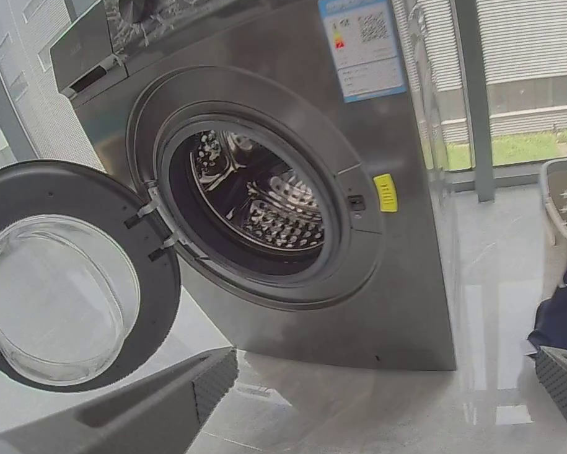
Find the depth of the spot at pixel <303, 360>. No need to be exact. -> 793 millimetres
From where this photo was taken, how far away is the spot at pixel <184, 263>? No need to be exact. -> 704 millimetres
the depth at the spot at pixel <465, 137>? No need to be exact. -> 971 millimetres
